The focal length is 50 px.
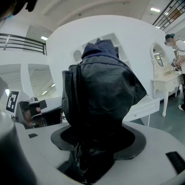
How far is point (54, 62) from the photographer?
147.9cm

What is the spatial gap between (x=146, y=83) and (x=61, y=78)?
2.255 m

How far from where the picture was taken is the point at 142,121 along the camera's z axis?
2.204 ft

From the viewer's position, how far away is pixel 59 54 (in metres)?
1.364

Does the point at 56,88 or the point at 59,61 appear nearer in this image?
the point at 59,61

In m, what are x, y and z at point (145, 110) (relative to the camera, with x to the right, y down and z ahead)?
(0.496, 0.175, 0.369)

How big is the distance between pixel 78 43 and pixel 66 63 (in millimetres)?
593

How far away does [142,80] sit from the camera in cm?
91.1

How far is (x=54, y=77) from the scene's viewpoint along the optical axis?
1.600 metres

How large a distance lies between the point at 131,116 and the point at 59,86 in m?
1.853

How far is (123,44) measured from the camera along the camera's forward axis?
0.729 meters

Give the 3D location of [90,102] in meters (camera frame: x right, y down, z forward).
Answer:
(-0.002, 0.012, 0.070)

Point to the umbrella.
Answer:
(100,90)

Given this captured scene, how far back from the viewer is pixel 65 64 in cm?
136.4

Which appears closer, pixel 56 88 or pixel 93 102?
pixel 93 102

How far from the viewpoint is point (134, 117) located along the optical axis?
1.331 ft

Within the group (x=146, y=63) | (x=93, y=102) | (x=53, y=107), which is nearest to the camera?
(x=93, y=102)

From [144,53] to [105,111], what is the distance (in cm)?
160.1
